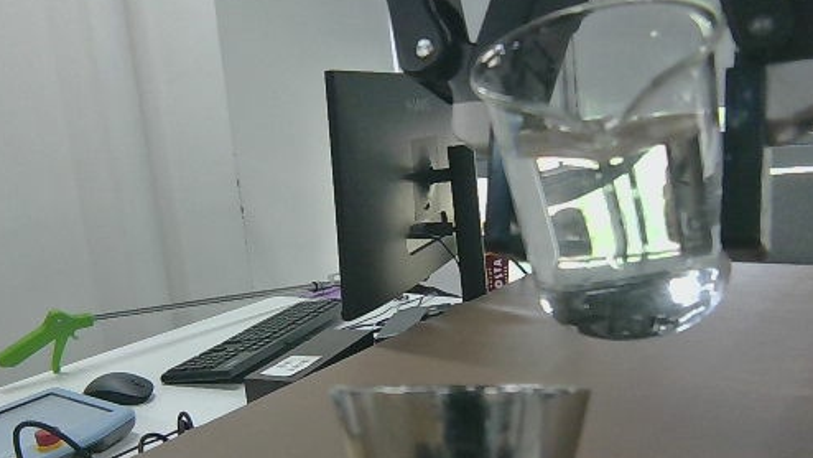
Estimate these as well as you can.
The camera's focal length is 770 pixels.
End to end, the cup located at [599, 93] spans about 7.2 centimetres.
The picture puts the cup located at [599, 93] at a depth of 15.6 centimetres.
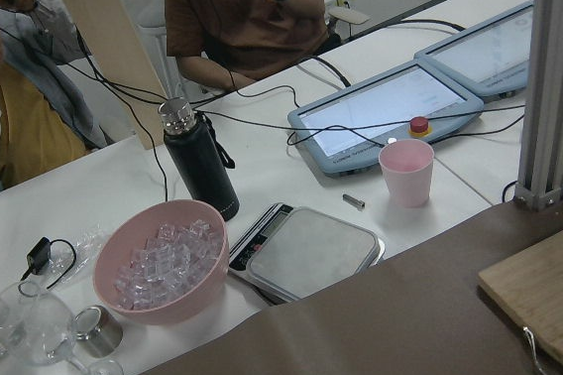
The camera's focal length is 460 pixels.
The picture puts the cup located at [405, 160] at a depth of 69.4 centimetres.
